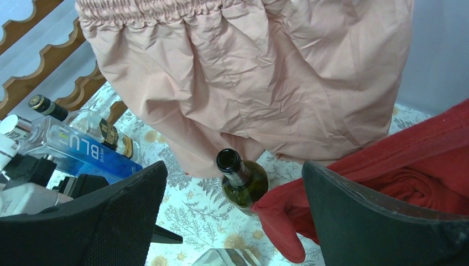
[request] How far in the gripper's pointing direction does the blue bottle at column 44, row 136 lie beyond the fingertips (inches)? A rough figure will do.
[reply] 6
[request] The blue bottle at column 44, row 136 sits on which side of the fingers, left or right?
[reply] left
